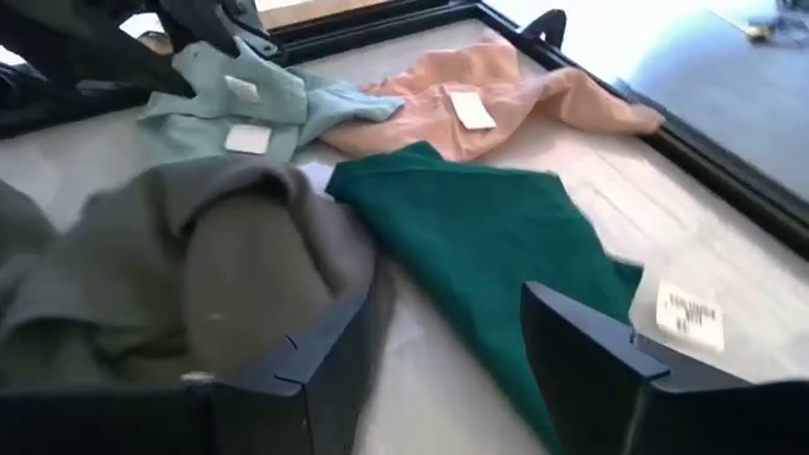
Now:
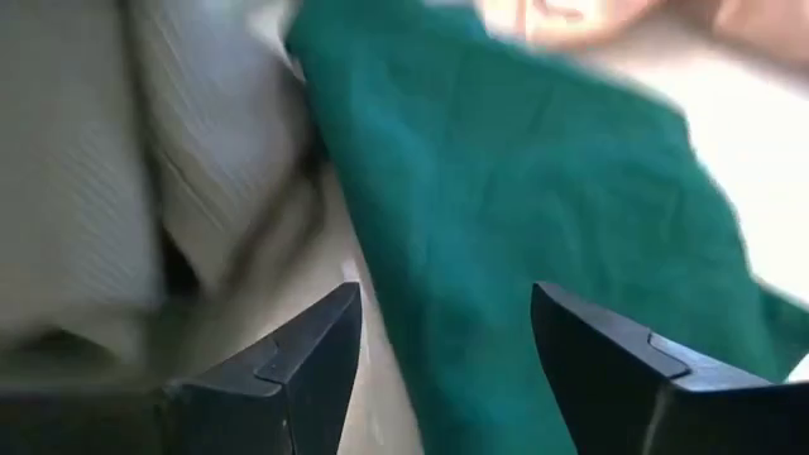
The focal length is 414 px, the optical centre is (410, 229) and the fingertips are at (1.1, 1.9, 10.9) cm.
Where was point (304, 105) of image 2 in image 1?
[369, 230]
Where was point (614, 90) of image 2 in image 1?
[517, 175]
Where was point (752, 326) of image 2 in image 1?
[612, 280]
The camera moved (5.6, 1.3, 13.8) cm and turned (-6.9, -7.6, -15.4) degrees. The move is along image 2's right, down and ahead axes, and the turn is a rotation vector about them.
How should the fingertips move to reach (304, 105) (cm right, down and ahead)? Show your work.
In image 1: (369, 230)
Lens distortion: small
Without the rotation = (369, 230) rotated by (6.9, 7.6, 15.4) degrees = (431, 177)
Parallax in x = 431 - 304 = 127 px
Pixels from centre = 431 - 410 = 21 px
Depth = (focal length * move right - pixels from centre * move ahead) / parallax = (414 * 5.6 - 21 * 13.8) / 127 = (2318.4 - 289.8) / 127 = 2028.6 / 127 = 16.0 cm
Right of the camera = (x - centre x) * depth / focal length = (304 - 410) * 16.0 / 414 = -4.1 cm
Down from the camera = (y - centre y) * depth / focal length = (105 - 229) * 16.0 / 414 = -4.8 cm
From the fingertips = (right, down, depth) - fingertips = (-4.1, -4.8, 16.0) - (1.1, 1.9, 10.9) = (-5.2, -6.7, 5.1) cm
Between the fingers? no
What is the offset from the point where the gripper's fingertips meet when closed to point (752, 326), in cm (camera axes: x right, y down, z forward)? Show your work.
In image 1: (612, 280)
Lens distortion: small
Without the rotation = (612, 280) rotated by (6.9, 7.6, 15.4) degrees = (665, 295)
Parallax in x = 665 - 752 = -87 px
Pixels from centre = 665 - 410 = 255 px
Depth = (focal length * move right - pixels from centre * move ahead) / parallax = (414 * 5.6 - 255 * 13.8) / (-87) = (2318.4 - 3519) / (-87) = -1200.6 / (-87) = 13.8 cm
Right of the camera: about 11.6 cm
Down from the camera: about 3.3 cm
From the fingertips = (right, down, depth) - fingertips = (11.6, 3.3, 13.8) - (1.1, 1.9, 10.9) = (10.5, 1.4, 2.9) cm
Between the fingers? no
